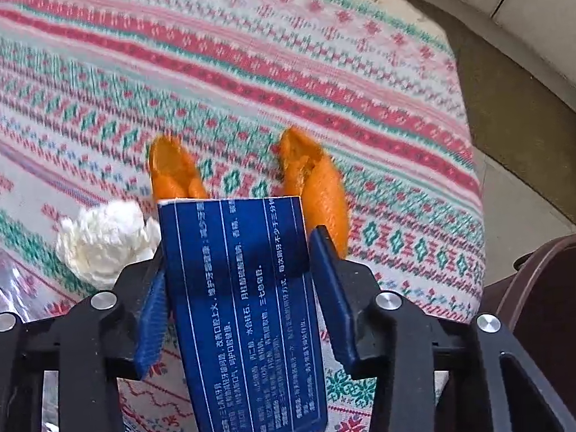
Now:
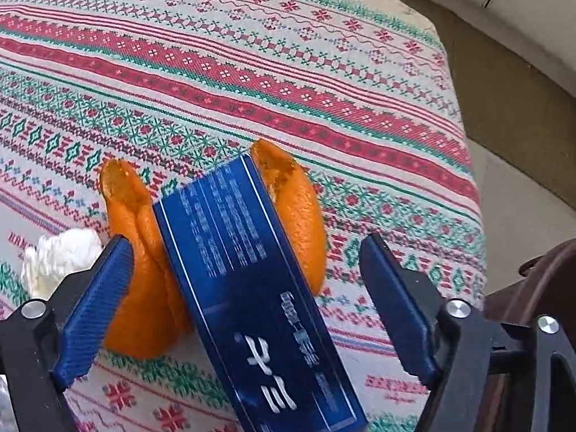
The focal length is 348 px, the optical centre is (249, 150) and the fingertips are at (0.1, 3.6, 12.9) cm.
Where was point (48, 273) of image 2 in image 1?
[92, 242]
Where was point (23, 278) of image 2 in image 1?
[60, 248]
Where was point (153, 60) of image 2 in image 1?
[187, 48]
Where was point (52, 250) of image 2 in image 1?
[94, 220]
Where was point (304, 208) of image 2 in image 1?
[330, 191]
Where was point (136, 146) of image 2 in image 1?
[173, 127]
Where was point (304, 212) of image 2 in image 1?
[330, 194]
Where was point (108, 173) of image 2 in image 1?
[156, 148]
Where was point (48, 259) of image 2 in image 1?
[91, 229]
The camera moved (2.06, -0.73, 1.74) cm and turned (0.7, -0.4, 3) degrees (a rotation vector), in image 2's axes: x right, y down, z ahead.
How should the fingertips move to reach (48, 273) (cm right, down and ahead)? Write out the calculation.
In image 1: (92, 242)
Lens distortion: too large to triangulate
Depth by eye ≈ 13.7 cm
Right of the camera ≈ -9.5 cm
Down from the camera ≈ 5.8 cm
From the fingertips = (right, down, depth) - fingertips = (-9.5, 5.8, 13.7) - (0.1, 3.6, 12.9) = (-9.6, 2.2, 0.8) cm
Between the fingers? no
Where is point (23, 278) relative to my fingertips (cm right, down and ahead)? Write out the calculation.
In image 1: (60, 248)
Lens distortion: too large to triangulate
Depth by eye ≈ 14.8 cm
Right of the camera ≈ -12.0 cm
Down from the camera ≈ 6.9 cm
From the fingertips = (right, down, depth) - fingertips = (-12.0, 6.9, 14.8) - (0.1, 3.6, 12.9) = (-12.1, 3.3, 1.9) cm
Between the fingers? no
